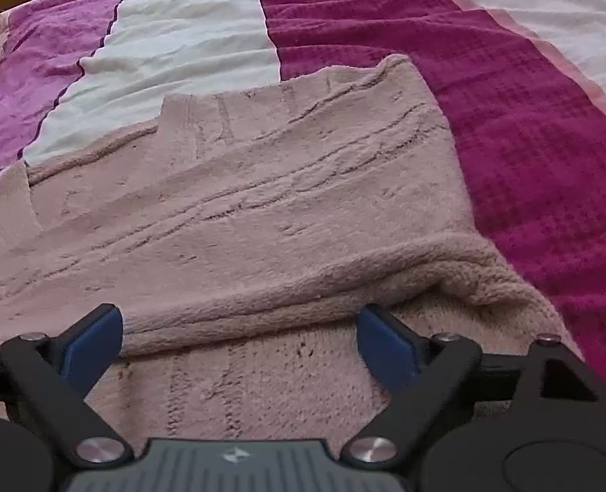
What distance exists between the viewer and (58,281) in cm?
20.9

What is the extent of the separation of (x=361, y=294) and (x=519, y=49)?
0.711ft

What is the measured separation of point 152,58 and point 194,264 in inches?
14.69

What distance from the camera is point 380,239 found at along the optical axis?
0.578ft

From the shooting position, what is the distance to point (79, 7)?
2.790ft

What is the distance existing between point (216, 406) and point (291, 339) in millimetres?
35

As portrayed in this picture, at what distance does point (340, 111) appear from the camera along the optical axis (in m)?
0.253

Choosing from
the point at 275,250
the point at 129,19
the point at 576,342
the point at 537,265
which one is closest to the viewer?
the point at 576,342

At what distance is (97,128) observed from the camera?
0.364 m

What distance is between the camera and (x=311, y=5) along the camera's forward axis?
0.456 metres

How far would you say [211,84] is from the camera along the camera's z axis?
36.3 cm

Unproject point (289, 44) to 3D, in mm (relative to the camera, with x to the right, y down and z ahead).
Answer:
(-9, -180, 387)

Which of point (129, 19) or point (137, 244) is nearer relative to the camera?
point (137, 244)

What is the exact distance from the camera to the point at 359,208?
19.6 cm

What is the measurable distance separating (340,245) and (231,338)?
0.056 meters

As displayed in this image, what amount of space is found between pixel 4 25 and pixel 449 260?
1.325 meters

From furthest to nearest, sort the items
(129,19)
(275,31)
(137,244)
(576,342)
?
1. (129,19)
2. (275,31)
3. (137,244)
4. (576,342)

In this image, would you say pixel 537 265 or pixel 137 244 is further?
pixel 137 244

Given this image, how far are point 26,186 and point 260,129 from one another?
0.671 ft

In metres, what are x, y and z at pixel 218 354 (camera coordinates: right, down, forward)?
(-0.029, 0.039, 0.160)

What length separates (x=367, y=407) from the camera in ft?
0.434

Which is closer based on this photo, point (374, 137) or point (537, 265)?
point (537, 265)

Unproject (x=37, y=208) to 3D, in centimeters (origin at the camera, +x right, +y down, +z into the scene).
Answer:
(-19.4, -2.5, 29.8)
